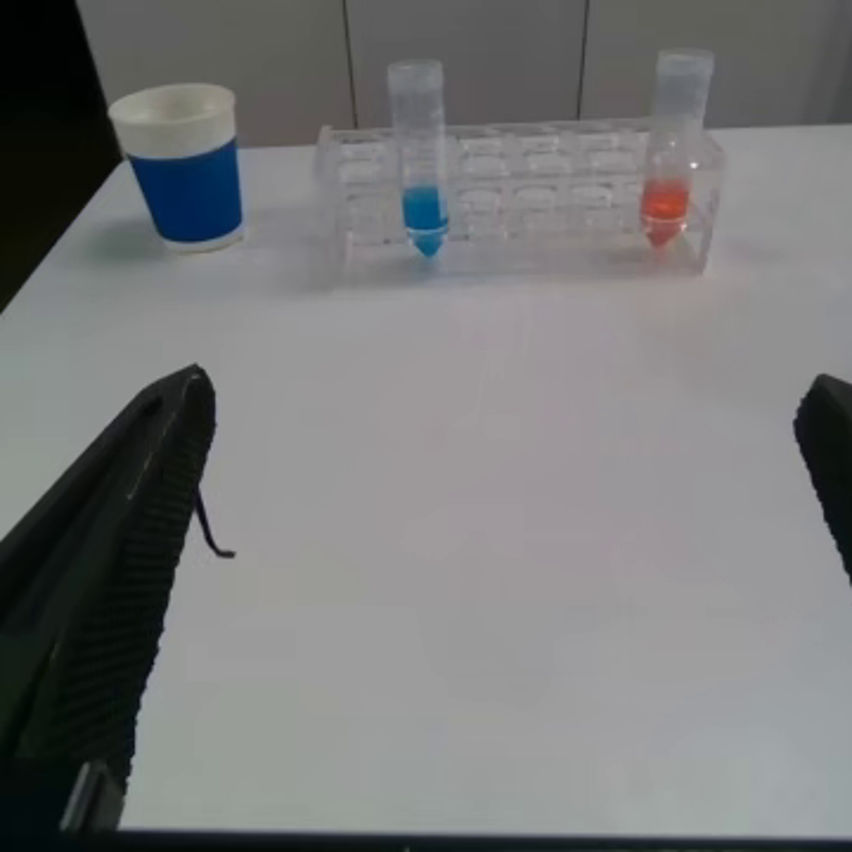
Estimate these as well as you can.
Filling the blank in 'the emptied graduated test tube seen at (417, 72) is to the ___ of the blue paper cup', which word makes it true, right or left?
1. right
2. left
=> 1
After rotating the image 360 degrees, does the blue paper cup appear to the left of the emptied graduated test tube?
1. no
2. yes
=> 2
